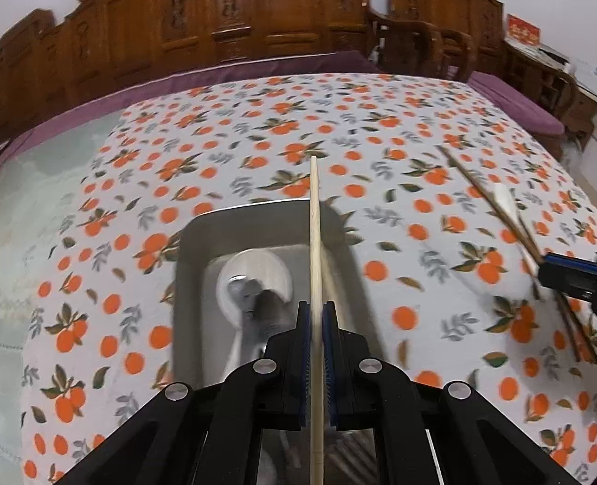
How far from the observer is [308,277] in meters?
0.234

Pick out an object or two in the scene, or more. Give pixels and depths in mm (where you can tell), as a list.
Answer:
- metal tray (187, 249): 204 mm
- pale chopstick (314, 249)

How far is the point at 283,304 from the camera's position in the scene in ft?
0.606

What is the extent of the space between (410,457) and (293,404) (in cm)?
3.6

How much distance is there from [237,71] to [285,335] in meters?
1.056

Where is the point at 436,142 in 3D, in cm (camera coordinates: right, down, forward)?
(20.6, -15.1, 37.3)

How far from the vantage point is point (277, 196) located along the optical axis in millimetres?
300

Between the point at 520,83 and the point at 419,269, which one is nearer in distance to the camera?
the point at 419,269

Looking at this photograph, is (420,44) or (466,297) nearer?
(466,297)

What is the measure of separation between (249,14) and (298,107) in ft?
2.813

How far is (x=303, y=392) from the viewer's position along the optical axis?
75 millimetres

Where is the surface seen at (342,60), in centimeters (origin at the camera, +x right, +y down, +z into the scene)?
(16.0, -71.4, 94.1)

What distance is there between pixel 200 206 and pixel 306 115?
0.233 meters

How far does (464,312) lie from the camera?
210mm

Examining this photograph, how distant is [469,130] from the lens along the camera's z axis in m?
0.407

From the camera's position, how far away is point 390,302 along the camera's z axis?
22.1cm

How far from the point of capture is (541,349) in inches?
6.93

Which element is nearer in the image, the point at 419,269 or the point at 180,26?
the point at 419,269
